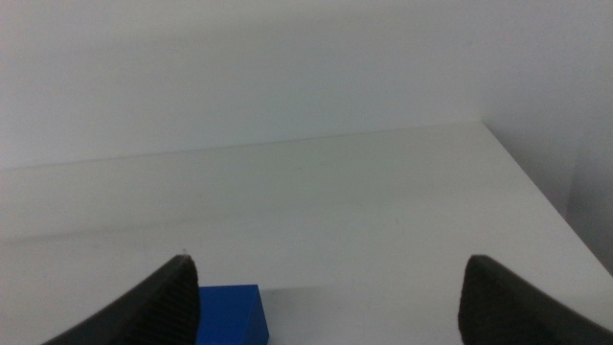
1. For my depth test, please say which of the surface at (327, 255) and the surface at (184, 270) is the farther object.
The surface at (327, 255).
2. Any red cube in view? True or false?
False.
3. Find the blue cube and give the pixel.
(228, 313)
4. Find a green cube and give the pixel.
No green cube visible.
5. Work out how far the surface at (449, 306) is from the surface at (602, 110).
Approximately 40.9 cm.
